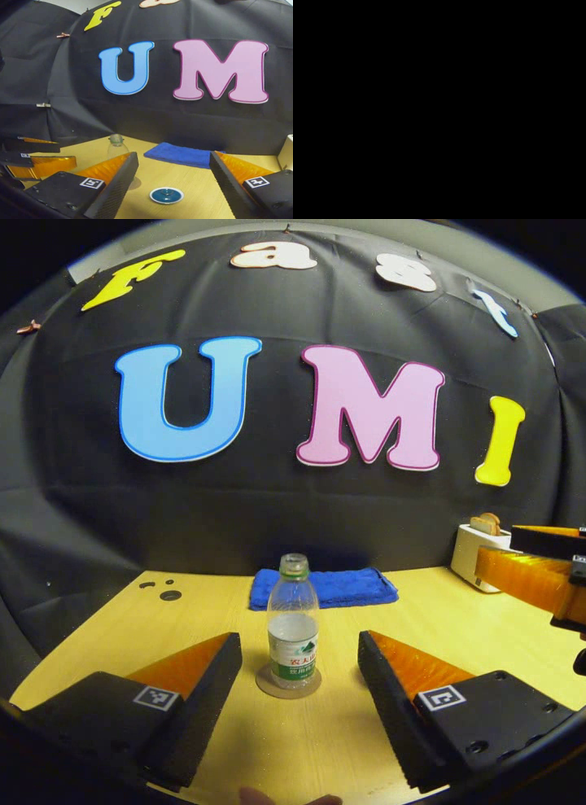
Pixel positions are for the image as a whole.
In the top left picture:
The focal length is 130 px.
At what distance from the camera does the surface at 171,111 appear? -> 21.5 inches
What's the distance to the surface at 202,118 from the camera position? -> 19.2 inches
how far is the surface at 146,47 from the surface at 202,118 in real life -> 16.3 inches
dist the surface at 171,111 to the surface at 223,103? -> 8.5 inches
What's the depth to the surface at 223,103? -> 16.8 inches
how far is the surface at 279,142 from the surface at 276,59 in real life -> 16.0 inches
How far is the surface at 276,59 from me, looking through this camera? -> 10.2 inches
